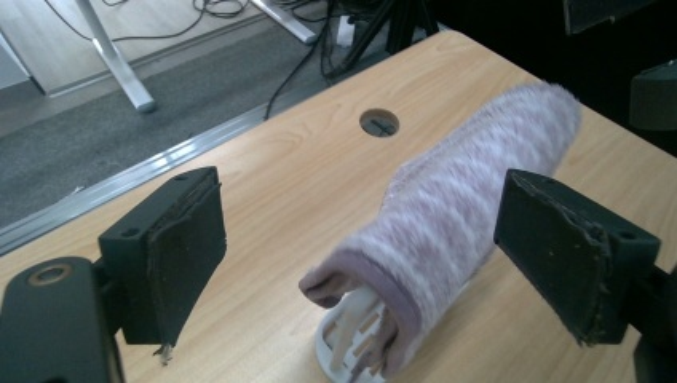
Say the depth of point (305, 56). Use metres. about 1.506 metres
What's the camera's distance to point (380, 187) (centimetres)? about 36.8 centimetres
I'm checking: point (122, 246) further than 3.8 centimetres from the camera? yes
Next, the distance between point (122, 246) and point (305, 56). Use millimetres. about 1563 millimetres
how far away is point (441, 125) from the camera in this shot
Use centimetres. about 42.7 centimetres
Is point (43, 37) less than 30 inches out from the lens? no
